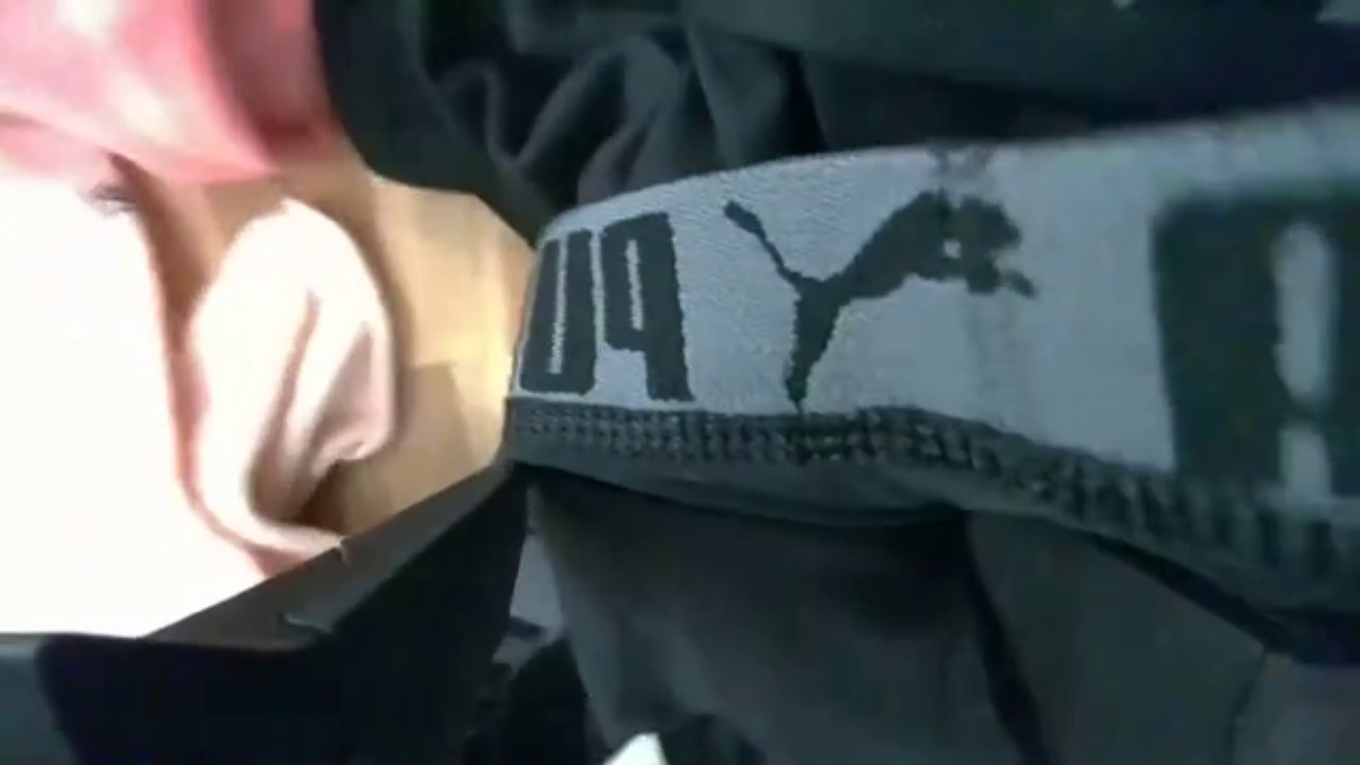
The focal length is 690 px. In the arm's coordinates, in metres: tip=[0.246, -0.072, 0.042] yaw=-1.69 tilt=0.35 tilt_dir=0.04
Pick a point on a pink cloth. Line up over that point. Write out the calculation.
Pink cloth: pixel (181, 426)
Going straight down, the gripper lands at: (748, 509)
Offset right in the picture ≈ -0.128 m
Offset up in the picture ≈ 0.011 m
Picture right, in the arm's axes = (cos(yaw), sin(yaw)) = (cos(-1.69), sin(-1.69)) = (-0.119, -0.993)
Picture up, in the arm's axes = (-sin(yaw), cos(yaw)) = (0.993, -0.119)
Move = offset right × picture right + offset up × picture up = -0.128 × (-0.119, -0.993) + 0.011 × (0.993, -0.119) = (0.026, 0.126) m
Goal = tip + move = (0.246, -0.072) + (0.026, 0.126) = (0.272, 0.054) m
Distance to move = √(0.026² + 0.126²) = 0.129 m
Lined up to begin with (within 0.02 m)? 0.129 ≥ 0.02, so no
